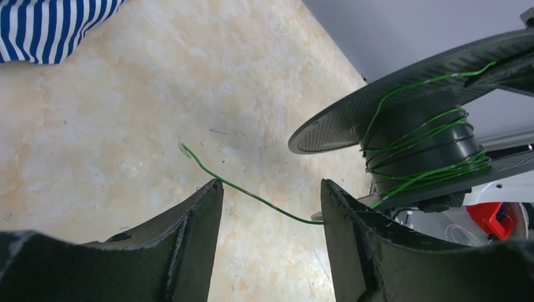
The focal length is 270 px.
- Which half of the photo, right or left, would you crop off to keep the part of the striped cloth at x=45, y=25?
= right
- A hand reaching in from which edge of the photo is more likely to knock the striped cloth at x=45, y=25, right or left?
= left
- Should a rope on the black spool at x=451, y=146 be pulled rightwards to centre it in the frame?
= no
- Suppose the arm on whichever side of the frame is closer handles the black spool at x=451, y=146. Is that the right-side arm?
= yes
